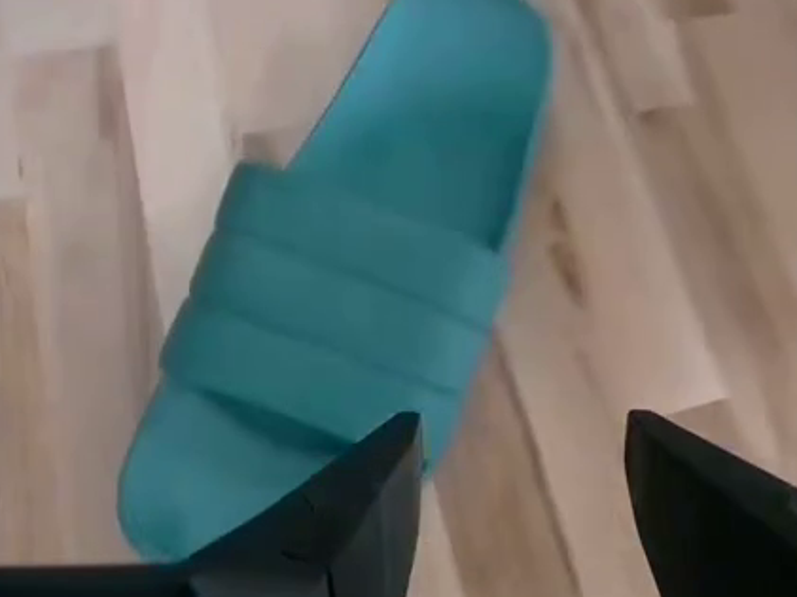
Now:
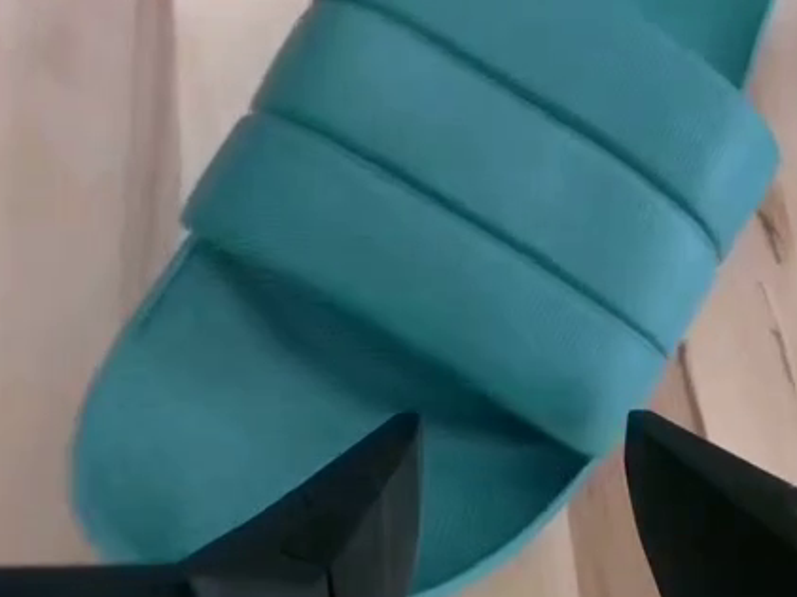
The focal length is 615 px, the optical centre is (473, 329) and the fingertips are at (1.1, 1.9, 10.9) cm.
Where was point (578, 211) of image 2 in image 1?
[389, 330]
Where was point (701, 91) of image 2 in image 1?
[459, 255]
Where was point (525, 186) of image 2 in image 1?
[353, 322]
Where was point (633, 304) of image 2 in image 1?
[434, 374]
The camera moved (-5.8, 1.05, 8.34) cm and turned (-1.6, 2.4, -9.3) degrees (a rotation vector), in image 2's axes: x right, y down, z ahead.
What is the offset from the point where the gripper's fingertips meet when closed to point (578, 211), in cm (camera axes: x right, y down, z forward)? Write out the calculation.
In image 1: (389, 330)
Lens distortion: small
Corrected for the turn = (389, 330) rotated by (1.6, -2.4, 9.3) degrees = (365, 297)
Parallax in x = 365 - 578 = -213 px
Pixels from centre = 365 - 473 = -108 px
Depth = (focal length × move right - pixels from centre × move ahead) / parallax = (615 × (-5.8) - (-108) × 8.34) / (-213) = (-3567 - (-900.72)) / (-213) = -2666.28 / (-213) = 12.5 cm
Right of the camera = (x - centre x) × depth / focal length = (578 - 473) × 12.5 / 615 = 2.1 cm
Down from the camera = (y - centre y) × depth / focal length = (211 - 329) × 12.5 / 615 = -2.4 cm
From the fingertips = (right, down, depth) - fingertips = (2.1, -2.4, 12.5) - (1.1, 1.9, 10.9) = (1.0, -4.3, 1.6) cm
Is that point where the fingertips would close? no
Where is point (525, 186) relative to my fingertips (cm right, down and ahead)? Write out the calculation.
In image 1: (353, 322)
Lens distortion: small
Corrected for the turn = (353, 322) rotated by (1.6, -2.4, 9.3) degrees = (330, 283)
Parallax in x = 330 - 525 = -195 px
Pixels from centre = 330 - 473 = -143 px
Depth = (focal length × move right - pixels from centre × move ahead) / parallax = (615 × (-5.8) - (-143) × 8.34) / (-195) = (-3567 - (-1192.62)) / (-195) = -2374.38 / (-195) = 12.2 cm
Right of the camera = (x - centre x) × depth / focal length = (525 - 473) × 12.2 / 615 = 1.0 cm
Down from the camera = (y - centre y) × depth / focal length = (186 - 329) × 12.2 / 615 = -2.8 cm
From the fingertips = (right, down, depth) - fingertips = (1.0, -2.8, 12.2) - (1.1, 1.9, 10.9) = (-0.1, -4.7, 1.3) cm
Is that point where the fingertips would close? no
